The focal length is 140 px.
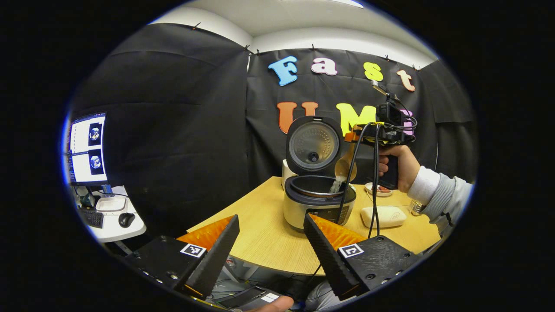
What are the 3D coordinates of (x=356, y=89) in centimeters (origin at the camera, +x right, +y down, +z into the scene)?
(65.9, -63.7, 87.1)

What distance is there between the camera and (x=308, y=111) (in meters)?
0.999

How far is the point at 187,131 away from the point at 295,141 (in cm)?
65.8

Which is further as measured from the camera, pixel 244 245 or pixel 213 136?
pixel 213 136

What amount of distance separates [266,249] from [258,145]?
0.922m

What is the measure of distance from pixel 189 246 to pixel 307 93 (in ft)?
3.843

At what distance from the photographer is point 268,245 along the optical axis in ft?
1.014

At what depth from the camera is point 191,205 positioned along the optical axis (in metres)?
0.740

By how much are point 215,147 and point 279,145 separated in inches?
19.17

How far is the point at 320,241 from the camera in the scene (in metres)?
0.095

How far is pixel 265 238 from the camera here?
339 mm

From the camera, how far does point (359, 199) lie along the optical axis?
59.6 cm

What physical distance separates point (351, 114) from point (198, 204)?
135.6 centimetres

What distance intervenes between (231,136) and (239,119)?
17.3 centimetres

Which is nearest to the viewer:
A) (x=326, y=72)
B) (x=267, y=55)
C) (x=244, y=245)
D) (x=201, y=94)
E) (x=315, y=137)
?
(x=244, y=245)

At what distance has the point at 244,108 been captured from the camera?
1.053 meters

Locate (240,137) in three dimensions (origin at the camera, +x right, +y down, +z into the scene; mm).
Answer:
(-287, -176, 1050)

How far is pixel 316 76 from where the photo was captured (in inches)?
37.06

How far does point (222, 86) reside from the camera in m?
0.844

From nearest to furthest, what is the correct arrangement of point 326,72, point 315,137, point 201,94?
point 315,137 < point 201,94 < point 326,72

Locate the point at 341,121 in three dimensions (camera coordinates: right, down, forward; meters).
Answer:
(0.501, -0.313, 0.948)

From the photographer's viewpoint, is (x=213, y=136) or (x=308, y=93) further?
(x=308, y=93)

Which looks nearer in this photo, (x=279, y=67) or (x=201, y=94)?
(x=201, y=94)
